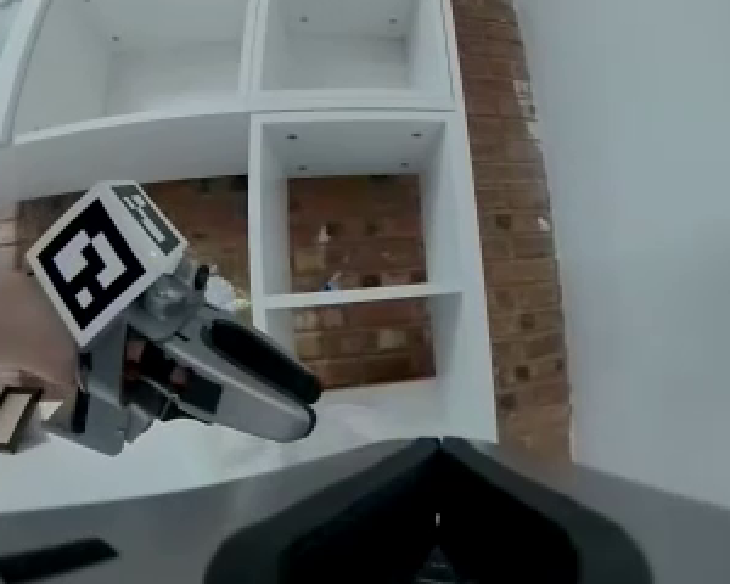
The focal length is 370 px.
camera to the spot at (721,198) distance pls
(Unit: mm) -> ~329 mm
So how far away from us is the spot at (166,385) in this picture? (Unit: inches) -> ~8.4 in
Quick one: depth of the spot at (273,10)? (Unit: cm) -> ~50.7 cm
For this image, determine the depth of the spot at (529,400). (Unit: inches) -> ~30.5 in
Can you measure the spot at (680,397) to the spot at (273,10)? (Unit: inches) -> ~35.5 in
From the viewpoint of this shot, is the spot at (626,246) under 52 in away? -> yes
